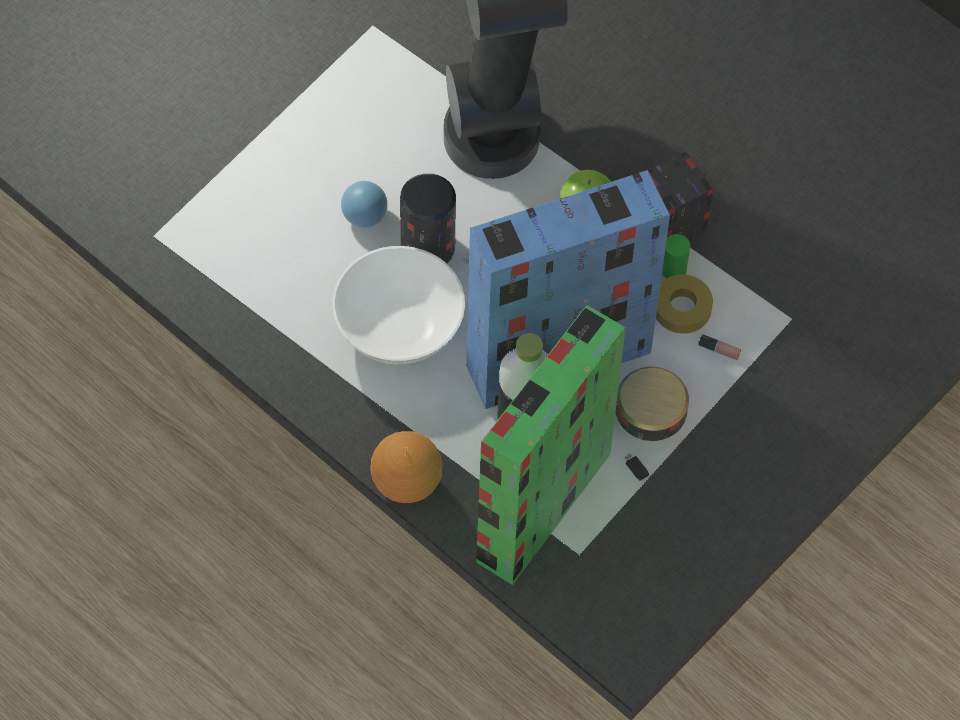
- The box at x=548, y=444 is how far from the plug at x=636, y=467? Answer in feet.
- Straight-line distance, the plug at x=636, y=467 to the box at x=548, y=444: 1.0 ft.
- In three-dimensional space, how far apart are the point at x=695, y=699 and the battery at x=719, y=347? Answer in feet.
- The point at x=695, y=699 and the battery at x=719, y=347 sit about 2.2 ft from each other.
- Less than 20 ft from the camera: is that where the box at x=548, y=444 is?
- Yes.
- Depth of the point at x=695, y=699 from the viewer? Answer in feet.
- The distance from the camera to the point at x=695, y=699 is 13.3 ft.
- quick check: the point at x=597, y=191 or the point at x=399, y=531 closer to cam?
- When the point at x=597, y=191 and the point at x=399, y=531 are compared by distance to the camera, the closer is the point at x=597, y=191.
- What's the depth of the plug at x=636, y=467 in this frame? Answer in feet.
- The plug at x=636, y=467 appears at a camera distance of 11.5 ft.
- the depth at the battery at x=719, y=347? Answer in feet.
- The camera depth at the battery at x=719, y=347 is 11.8 ft.
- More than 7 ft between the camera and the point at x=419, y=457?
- Yes.
